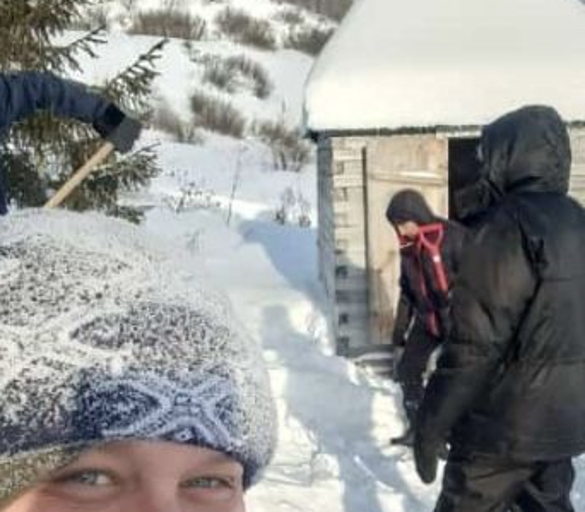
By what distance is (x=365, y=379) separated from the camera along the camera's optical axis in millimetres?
7223

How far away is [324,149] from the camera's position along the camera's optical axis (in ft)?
26.8

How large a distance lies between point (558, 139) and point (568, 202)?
22cm

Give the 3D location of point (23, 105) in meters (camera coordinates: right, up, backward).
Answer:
(-1.29, 0.72, -4.15)

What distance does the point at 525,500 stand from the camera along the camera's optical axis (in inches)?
118

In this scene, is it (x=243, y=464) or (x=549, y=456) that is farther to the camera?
(x=549, y=456)

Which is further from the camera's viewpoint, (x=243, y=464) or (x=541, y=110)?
(x=541, y=110)

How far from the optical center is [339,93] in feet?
24.2

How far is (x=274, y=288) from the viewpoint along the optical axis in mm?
9348

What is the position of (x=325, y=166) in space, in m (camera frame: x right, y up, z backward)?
(0.32, 0.85, -8.28)

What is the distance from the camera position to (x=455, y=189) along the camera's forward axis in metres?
10.3

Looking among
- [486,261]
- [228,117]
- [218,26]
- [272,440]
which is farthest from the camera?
[218,26]

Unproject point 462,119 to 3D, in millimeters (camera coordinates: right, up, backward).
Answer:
(1448, 1155, -7337)

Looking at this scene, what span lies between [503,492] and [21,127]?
4675 mm

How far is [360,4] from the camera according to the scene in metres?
8.56

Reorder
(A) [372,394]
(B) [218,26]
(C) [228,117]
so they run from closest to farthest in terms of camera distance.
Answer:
(A) [372,394], (C) [228,117], (B) [218,26]

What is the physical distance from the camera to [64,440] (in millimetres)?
913

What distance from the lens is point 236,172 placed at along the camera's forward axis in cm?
2130

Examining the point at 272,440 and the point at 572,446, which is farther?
the point at 572,446

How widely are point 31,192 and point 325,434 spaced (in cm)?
276

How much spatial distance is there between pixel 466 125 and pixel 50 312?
22.1 ft

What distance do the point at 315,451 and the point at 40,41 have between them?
3520 millimetres

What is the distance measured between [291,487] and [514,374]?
97.4 inches
